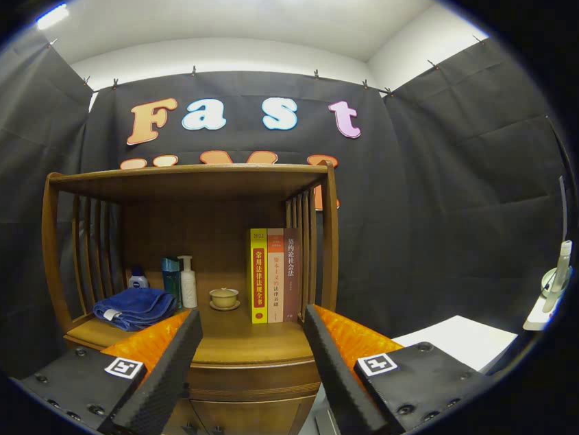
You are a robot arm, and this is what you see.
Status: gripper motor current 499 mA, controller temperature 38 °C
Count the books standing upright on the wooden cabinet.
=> Three books
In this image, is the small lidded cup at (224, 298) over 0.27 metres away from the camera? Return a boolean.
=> True
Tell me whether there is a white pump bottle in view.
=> Yes, a white pump bottle is standing in the cabinet.
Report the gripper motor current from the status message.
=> 499 mA
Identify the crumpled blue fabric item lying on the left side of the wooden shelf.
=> It is a blue towel.
